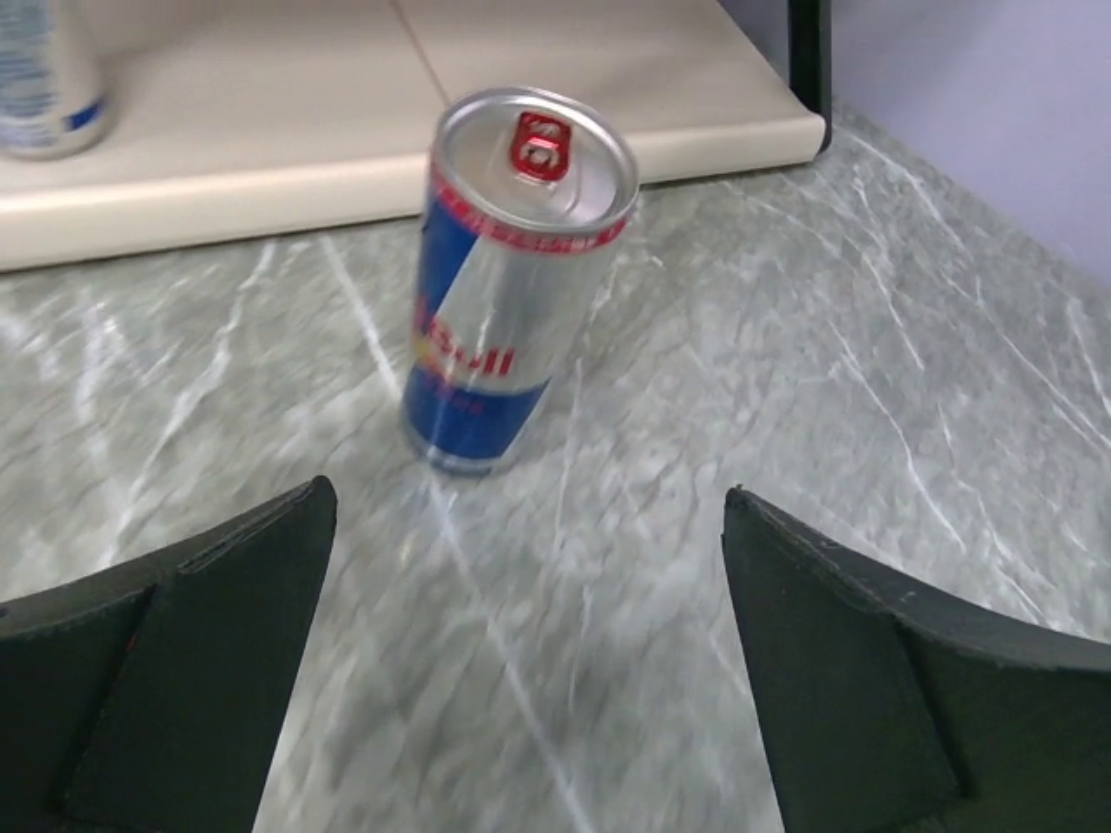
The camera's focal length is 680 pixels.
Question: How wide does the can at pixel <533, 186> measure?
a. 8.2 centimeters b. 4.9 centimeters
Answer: b

